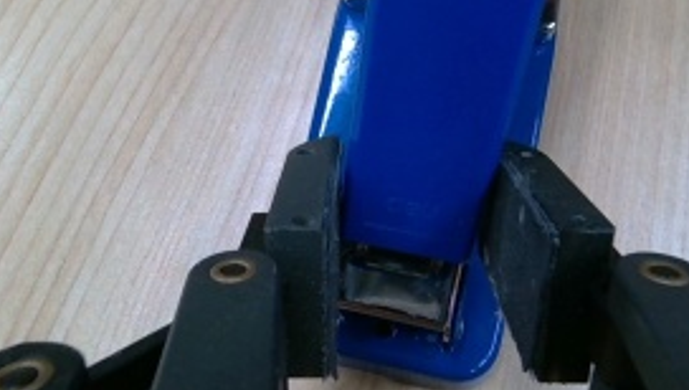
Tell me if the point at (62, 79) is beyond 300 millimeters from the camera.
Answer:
no
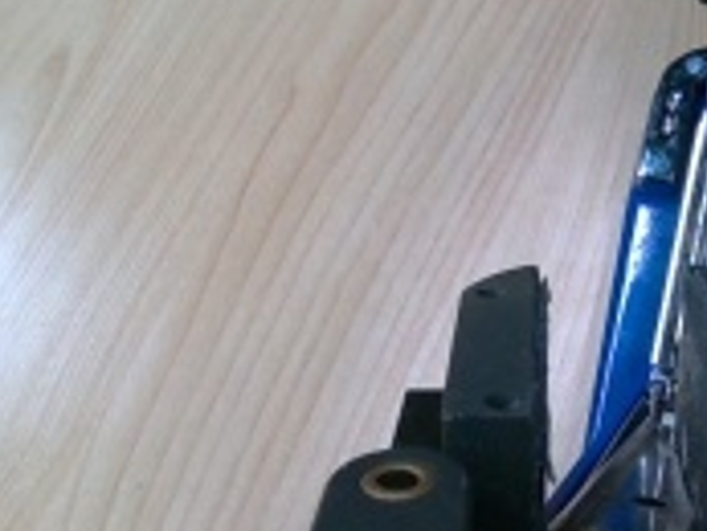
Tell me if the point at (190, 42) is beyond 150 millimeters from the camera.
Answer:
yes
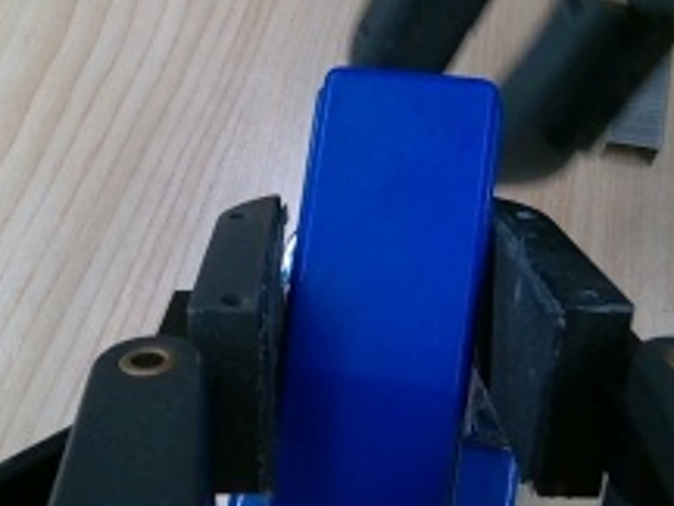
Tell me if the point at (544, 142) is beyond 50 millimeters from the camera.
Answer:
yes
